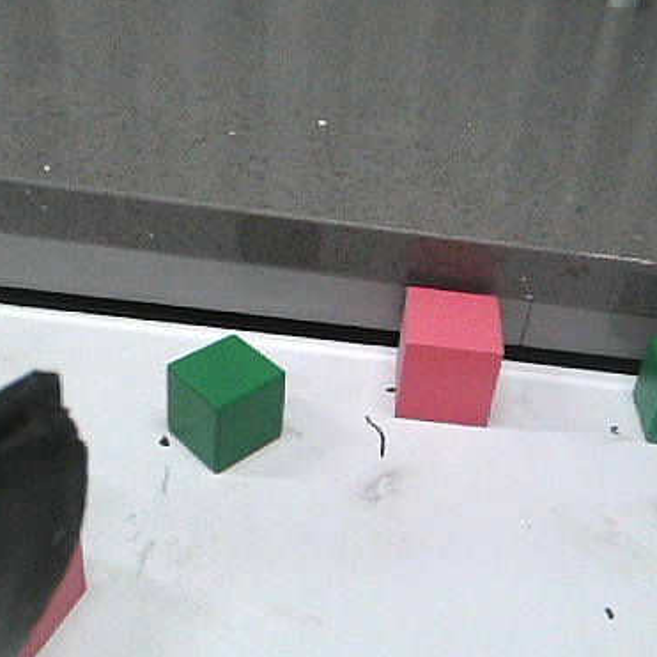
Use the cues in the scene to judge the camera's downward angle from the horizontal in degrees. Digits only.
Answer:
37
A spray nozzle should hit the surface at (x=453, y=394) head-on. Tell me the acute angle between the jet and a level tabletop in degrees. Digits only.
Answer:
0
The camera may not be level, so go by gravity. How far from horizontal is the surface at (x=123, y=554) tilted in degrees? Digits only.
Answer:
0
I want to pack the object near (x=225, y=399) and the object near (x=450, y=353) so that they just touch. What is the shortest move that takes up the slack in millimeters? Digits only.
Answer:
70
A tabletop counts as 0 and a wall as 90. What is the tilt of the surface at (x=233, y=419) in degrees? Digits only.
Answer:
89
